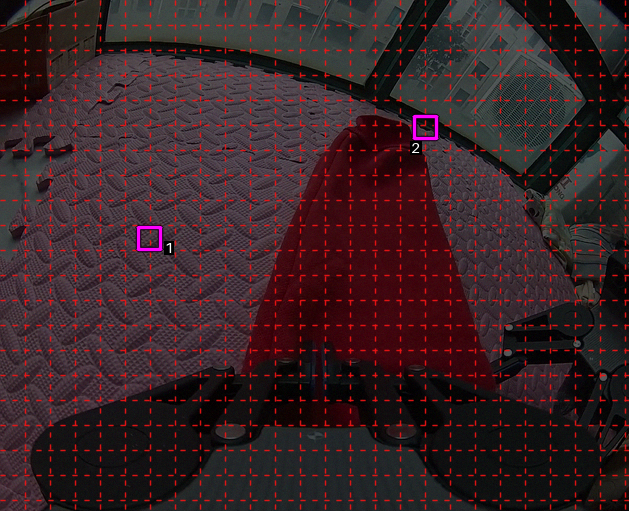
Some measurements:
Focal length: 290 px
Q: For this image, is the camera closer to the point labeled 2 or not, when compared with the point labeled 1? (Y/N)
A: N
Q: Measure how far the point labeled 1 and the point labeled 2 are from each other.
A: about 60.3 centimeters
